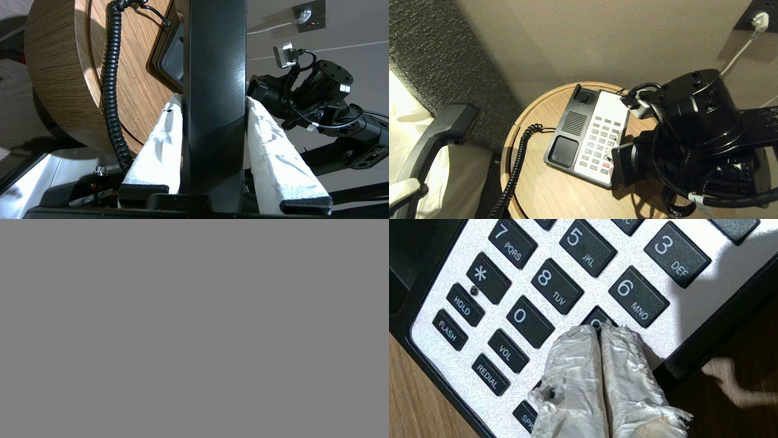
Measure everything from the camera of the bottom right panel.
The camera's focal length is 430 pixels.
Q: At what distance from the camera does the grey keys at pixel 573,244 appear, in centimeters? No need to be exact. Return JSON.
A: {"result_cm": 12}
